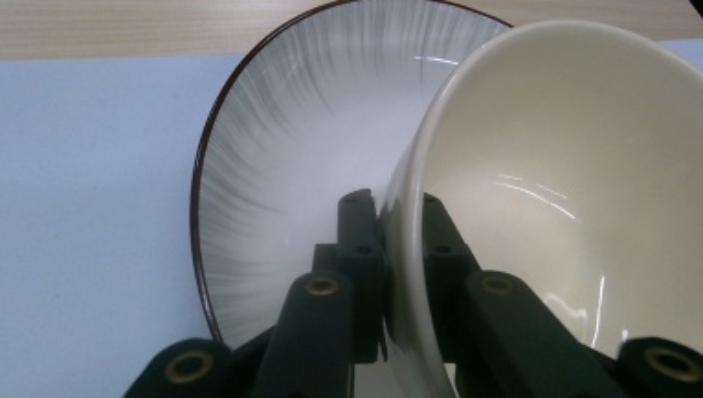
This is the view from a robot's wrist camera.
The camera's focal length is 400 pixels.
**Question:** What depth does the camera see the spot at pixel (17, 0) at (cm)? Roughly is fine.
**Answer:** 17 cm

**Question:** How far does the spot at pixel (562, 156) lie from the point of view of this shot (cm)? Roughly is fine.
**Answer:** 13 cm

**Question:** Measure the spot at pixel (17, 0) to the spot at pixel (489, 109), straight line. Answer in cm. Roughly is fine.
**Answer:** 20 cm

**Question:** How far from the camera would you say the spot at pixel (254, 142) is (cm)? Roughly is fine.
**Answer:** 13 cm

**Question:** I need to know if the spot at pixel (489, 109) is closer than 28 cm to the camera. Yes or no?
**Answer:** yes

